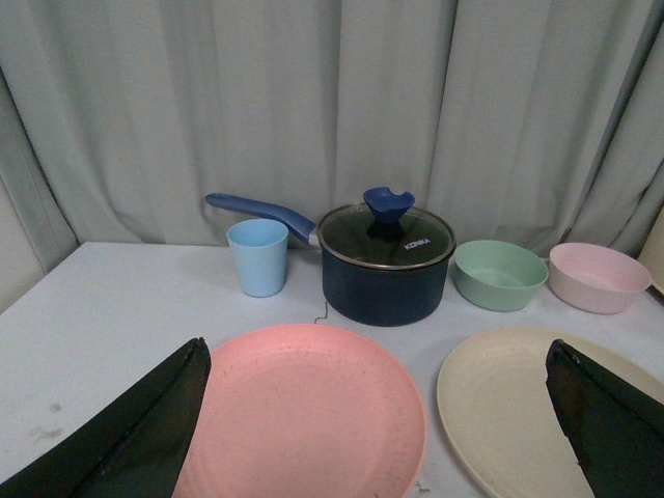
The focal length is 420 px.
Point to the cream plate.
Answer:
(508, 415)

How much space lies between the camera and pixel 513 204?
1.947ft

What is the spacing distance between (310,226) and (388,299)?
151 mm

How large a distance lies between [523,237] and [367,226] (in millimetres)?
268

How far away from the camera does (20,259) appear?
55.7 centimetres

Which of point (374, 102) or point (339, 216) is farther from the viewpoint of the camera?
point (339, 216)

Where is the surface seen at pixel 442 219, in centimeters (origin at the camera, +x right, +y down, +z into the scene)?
(16.0, -5.2, 60.0)

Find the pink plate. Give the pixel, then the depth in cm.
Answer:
(312, 409), 39.6 cm

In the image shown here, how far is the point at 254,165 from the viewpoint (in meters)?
0.557

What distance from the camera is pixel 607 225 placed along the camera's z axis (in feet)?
1.968

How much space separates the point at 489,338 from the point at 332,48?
1.236 ft

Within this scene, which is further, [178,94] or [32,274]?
[32,274]

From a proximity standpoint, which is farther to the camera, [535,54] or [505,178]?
[505,178]

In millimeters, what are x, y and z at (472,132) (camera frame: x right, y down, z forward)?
(177, -155, 520)

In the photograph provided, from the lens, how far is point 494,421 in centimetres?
38.2

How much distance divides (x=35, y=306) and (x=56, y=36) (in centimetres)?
33.0

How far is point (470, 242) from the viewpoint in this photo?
1.971ft

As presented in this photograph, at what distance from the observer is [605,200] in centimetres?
57.3

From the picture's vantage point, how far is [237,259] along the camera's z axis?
519 millimetres
